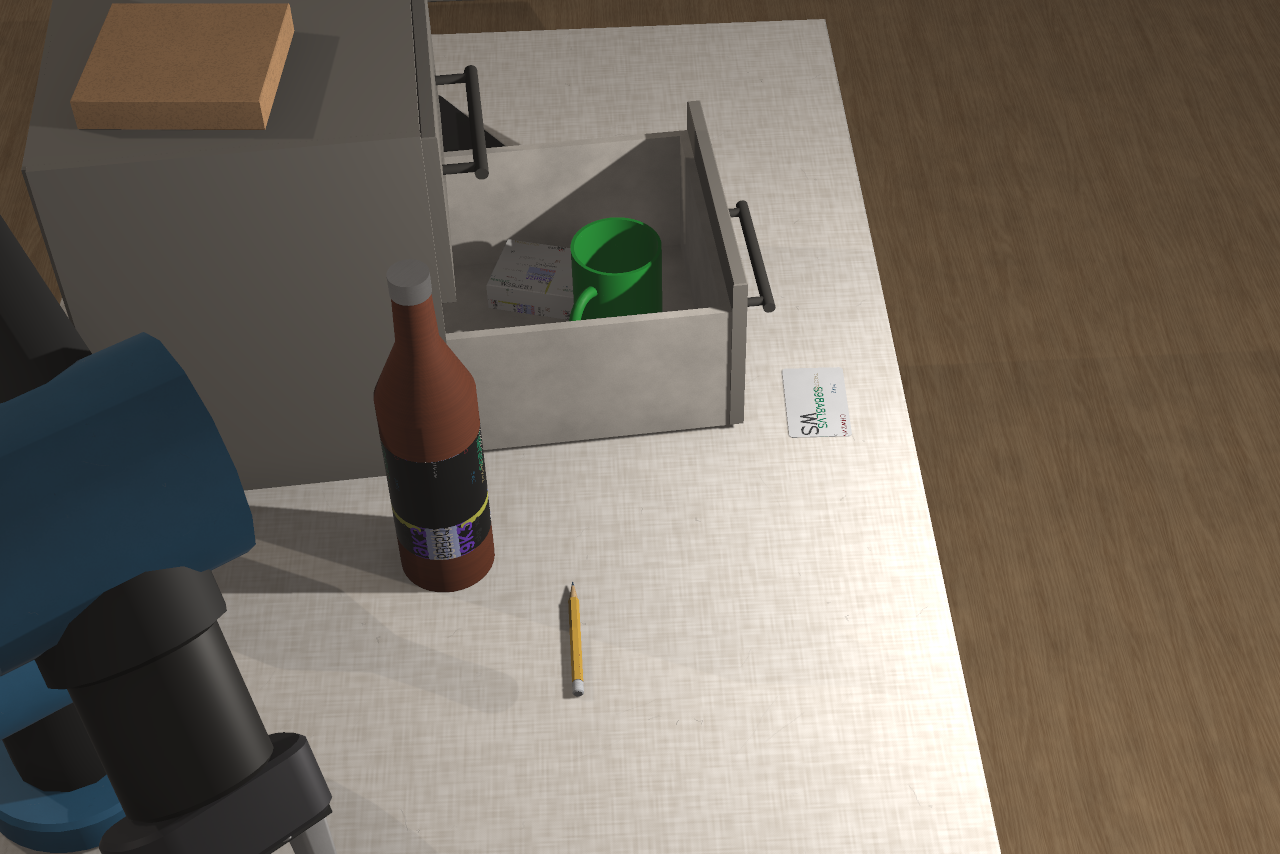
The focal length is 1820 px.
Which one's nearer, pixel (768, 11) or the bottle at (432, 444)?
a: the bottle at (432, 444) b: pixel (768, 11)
a
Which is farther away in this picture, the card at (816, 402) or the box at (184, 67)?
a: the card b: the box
a
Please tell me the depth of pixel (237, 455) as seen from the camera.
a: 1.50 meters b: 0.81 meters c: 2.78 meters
a
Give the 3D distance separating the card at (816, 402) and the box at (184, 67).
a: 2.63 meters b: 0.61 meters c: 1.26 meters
b
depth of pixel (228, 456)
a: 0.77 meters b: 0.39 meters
a
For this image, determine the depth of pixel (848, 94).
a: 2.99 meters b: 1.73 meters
a
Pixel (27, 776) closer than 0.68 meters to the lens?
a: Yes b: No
b
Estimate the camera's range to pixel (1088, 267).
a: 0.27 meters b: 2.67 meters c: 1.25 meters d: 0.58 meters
b
